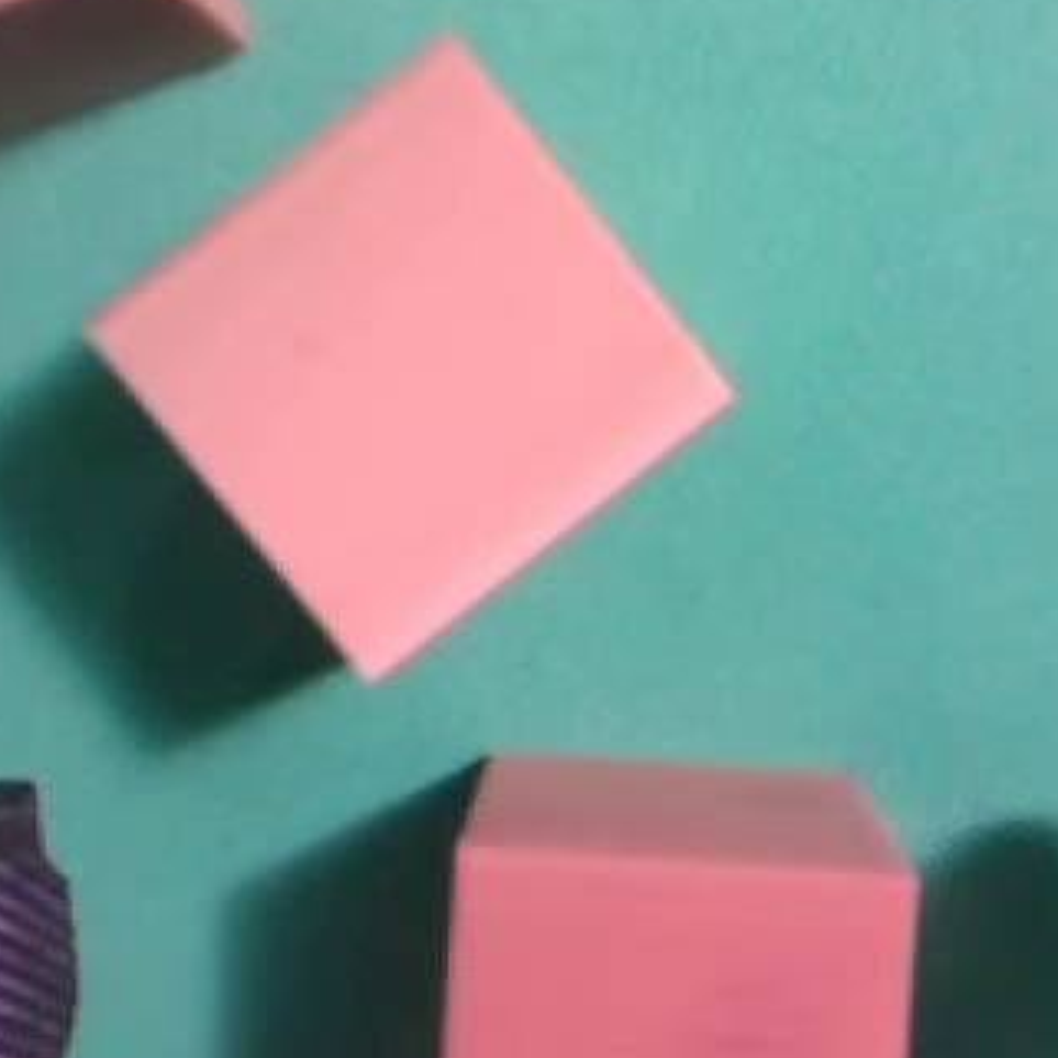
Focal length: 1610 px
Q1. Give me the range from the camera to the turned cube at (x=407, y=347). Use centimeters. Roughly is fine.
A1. The depth is 10 cm.

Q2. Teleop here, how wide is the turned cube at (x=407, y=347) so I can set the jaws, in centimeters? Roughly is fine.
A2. Just about 3 cm.

